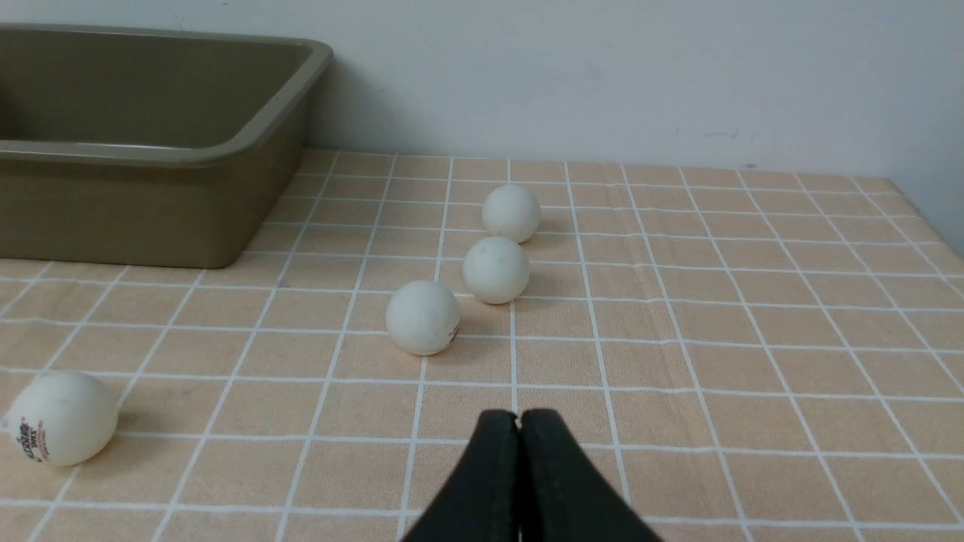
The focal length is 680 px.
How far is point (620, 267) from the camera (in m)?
0.451
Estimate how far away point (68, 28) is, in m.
0.525
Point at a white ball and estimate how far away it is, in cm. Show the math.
Location: (65, 407)
Endpoints: (63, 372), (63, 465)
Size in pixels = 465 - 372 = 93 px
Actual size ≈ 3.9 cm
Distance from the camera = focal length · actual size / size in pixels = 680 · 3.9 / 93 = 28.5 cm
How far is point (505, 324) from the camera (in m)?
0.396
